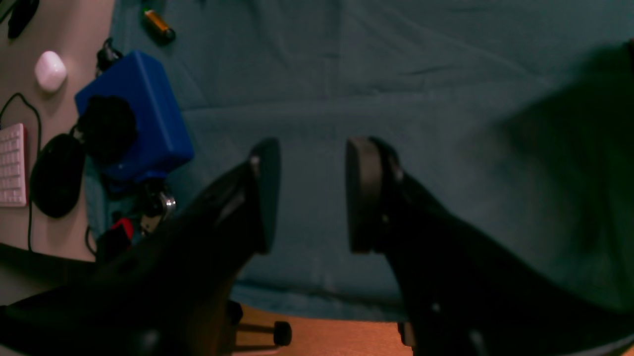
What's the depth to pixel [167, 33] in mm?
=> 304 mm
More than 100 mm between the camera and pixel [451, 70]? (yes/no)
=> yes
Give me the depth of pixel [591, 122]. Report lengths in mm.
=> 172 mm
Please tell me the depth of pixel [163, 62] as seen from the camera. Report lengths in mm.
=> 314 mm
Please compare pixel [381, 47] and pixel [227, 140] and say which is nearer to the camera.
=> pixel [381, 47]
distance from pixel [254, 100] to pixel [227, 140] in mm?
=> 49 mm
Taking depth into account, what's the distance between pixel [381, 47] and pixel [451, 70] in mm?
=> 60 mm
